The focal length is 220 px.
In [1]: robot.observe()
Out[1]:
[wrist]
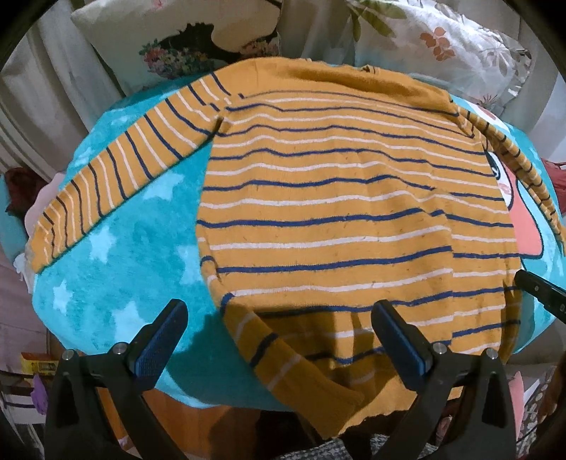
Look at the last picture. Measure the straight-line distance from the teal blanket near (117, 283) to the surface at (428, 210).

Approx. 333 millimetres.

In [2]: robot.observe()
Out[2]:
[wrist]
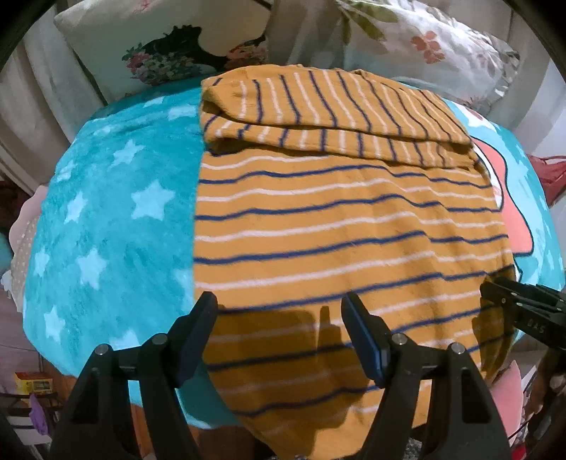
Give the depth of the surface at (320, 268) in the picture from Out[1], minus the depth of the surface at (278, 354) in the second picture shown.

24 millimetres.

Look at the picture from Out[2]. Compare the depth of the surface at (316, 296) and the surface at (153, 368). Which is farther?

The surface at (316, 296).

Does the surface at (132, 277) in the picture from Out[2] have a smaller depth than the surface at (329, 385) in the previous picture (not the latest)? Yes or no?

No.

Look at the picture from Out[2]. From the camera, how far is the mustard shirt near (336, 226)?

Approx. 184 millimetres.

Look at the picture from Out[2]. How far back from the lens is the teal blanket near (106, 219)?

Approx. 199 millimetres.

